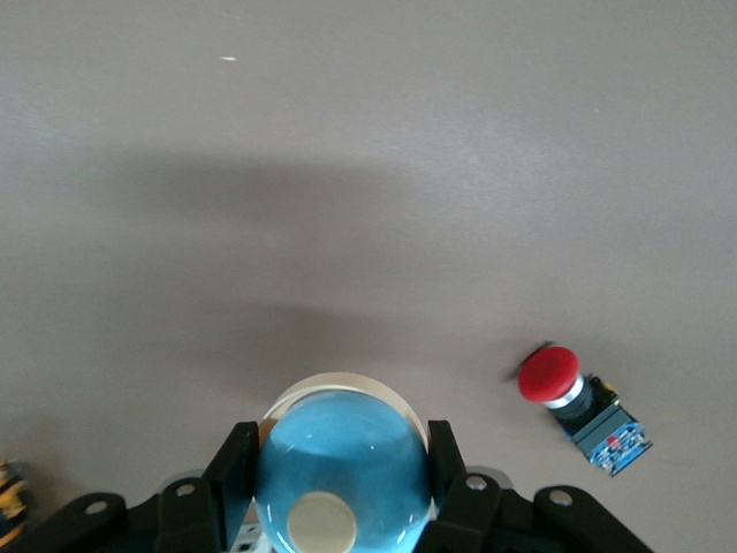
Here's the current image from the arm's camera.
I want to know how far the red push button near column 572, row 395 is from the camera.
The depth is 249 mm.
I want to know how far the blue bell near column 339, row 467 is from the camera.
The depth is 136 mm.
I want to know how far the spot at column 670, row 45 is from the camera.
The depth is 239 mm.
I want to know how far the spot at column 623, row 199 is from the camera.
The depth is 256 mm.
